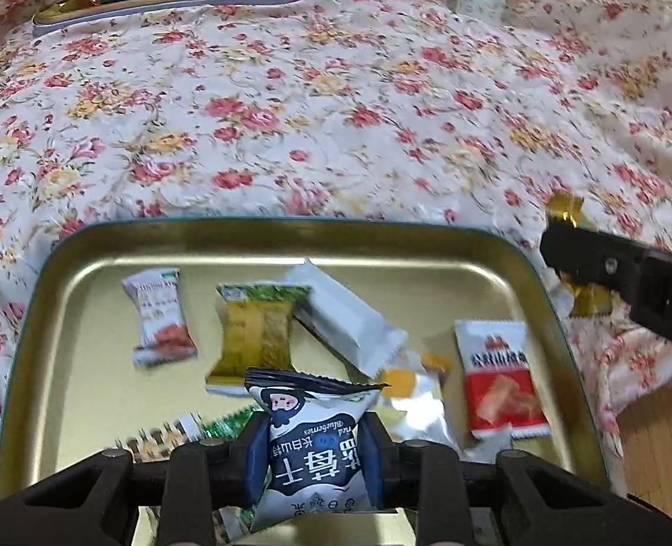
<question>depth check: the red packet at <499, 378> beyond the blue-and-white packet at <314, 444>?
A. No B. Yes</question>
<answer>B.</answer>
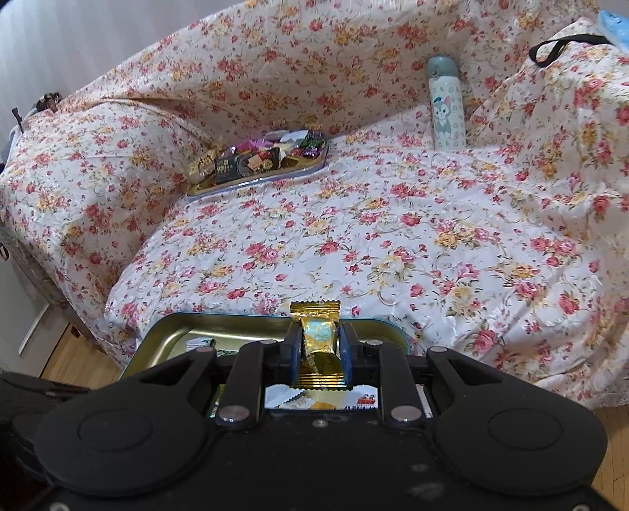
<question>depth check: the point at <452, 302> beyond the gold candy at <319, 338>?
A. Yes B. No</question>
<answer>A.</answer>
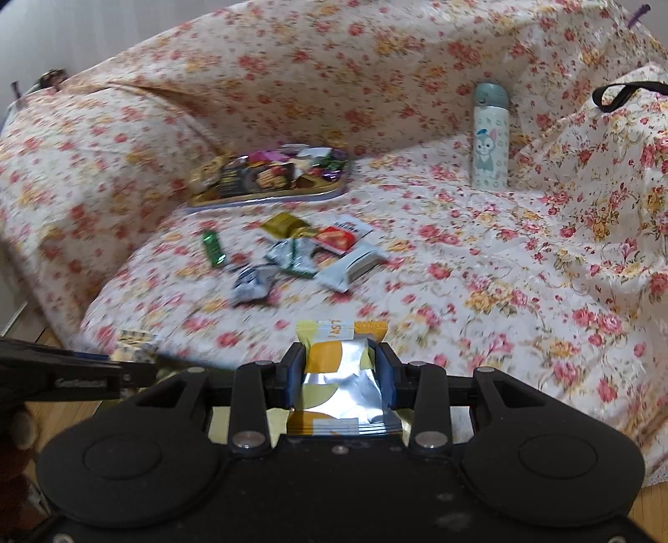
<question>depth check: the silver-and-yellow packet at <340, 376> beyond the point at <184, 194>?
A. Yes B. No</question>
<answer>B.</answer>
